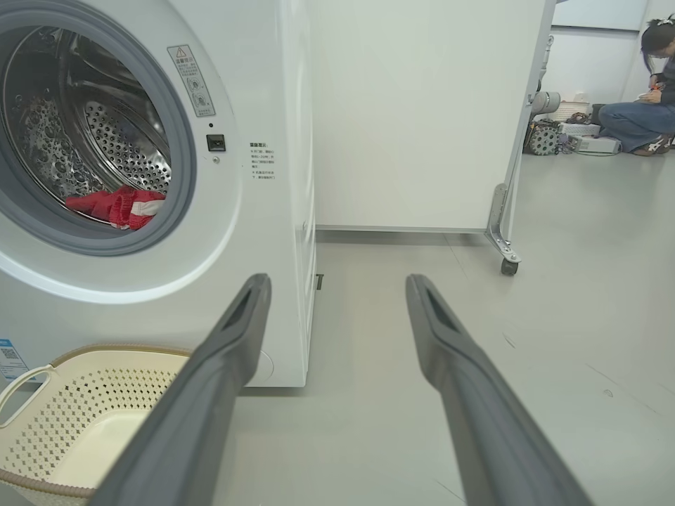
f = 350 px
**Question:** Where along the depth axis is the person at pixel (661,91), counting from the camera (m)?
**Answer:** 2.41

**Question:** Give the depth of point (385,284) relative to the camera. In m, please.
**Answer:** 1.00

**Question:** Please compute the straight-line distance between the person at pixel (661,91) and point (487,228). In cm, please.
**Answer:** 236

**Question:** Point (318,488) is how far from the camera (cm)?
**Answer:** 49

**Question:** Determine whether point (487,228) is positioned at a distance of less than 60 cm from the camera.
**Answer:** No.

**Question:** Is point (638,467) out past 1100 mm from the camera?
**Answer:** No.

